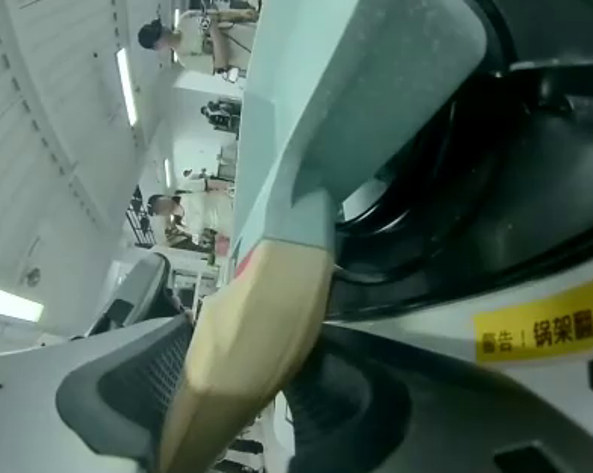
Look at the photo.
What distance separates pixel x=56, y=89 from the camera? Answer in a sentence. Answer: From the lens, pixel x=56, y=89 is about 132 cm away.
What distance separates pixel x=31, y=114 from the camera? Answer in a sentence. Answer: From the lens, pixel x=31, y=114 is about 108 cm away.
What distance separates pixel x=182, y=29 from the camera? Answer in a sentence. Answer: From the lens, pixel x=182, y=29 is about 114 cm away.
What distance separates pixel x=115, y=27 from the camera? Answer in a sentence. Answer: From the lens, pixel x=115, y=27 is about 194 cm away.
